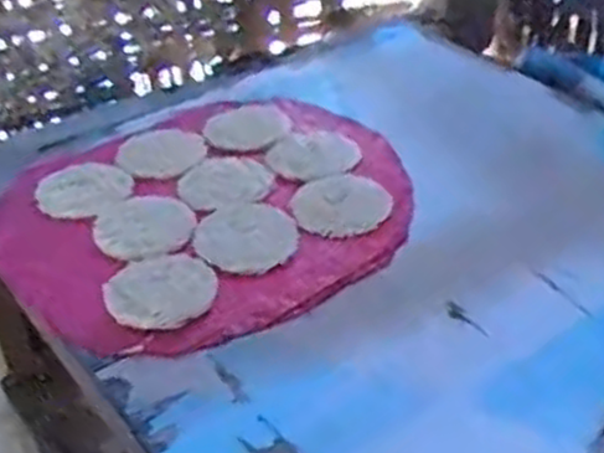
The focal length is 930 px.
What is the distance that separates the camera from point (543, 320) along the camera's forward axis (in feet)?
2.154

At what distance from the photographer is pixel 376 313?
672 millimetres

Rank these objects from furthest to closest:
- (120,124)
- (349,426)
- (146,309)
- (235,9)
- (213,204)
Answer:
1. (235,9)
2. (120,124)
3. (213,204)
4. (146,309)
5. (349,426)

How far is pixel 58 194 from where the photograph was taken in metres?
0.830

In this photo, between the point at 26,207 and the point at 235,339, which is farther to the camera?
the point at 26,207

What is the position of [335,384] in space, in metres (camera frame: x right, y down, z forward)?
(0.023, 0.106, 0.629)

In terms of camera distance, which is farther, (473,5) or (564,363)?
(473,5)

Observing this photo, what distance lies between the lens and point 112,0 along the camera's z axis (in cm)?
113.2

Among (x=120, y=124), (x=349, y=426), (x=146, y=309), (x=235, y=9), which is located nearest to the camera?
(x=349, y=426)

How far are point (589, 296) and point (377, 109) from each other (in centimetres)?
33.5

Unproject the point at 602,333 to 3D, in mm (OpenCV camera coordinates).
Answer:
(213, 76, 656)

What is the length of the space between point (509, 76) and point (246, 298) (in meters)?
0.456

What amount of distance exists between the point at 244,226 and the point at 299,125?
0.166 meters

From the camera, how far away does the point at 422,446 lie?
61.5 centimetres

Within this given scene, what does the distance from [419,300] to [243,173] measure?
0.216 m

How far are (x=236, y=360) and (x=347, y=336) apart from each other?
3.13 inches

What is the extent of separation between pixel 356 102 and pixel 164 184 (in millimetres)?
230

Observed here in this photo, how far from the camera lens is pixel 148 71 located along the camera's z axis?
1158mm

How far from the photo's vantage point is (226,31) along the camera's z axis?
121.1 centimetres

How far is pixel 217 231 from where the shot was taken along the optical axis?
2.481 ft

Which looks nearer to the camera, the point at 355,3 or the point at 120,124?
the point at 120,124

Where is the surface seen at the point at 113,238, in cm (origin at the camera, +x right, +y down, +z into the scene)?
(-15.0, 1.0, 75.2)

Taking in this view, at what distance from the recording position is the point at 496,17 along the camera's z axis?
1.301 meters
